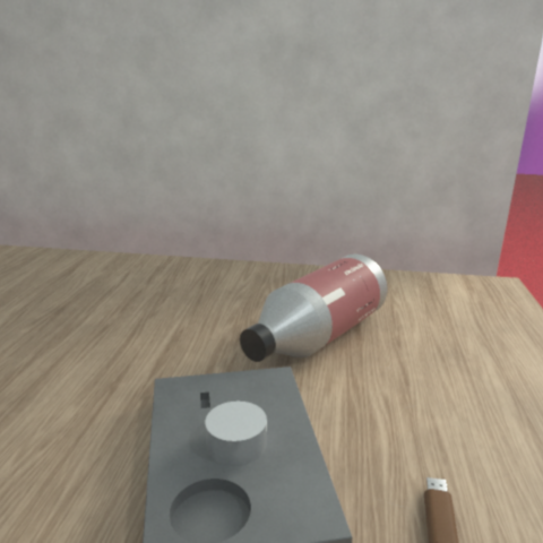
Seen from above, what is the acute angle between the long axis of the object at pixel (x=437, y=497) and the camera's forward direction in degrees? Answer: 11
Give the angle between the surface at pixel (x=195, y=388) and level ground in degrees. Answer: 1
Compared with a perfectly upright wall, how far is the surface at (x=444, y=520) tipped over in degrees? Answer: 90
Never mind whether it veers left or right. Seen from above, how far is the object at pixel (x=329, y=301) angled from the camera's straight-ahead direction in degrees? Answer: 40
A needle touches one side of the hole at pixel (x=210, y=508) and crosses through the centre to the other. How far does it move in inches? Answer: 2
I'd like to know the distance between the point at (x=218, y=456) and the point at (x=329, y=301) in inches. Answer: 7
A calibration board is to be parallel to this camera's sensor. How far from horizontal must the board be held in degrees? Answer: 68
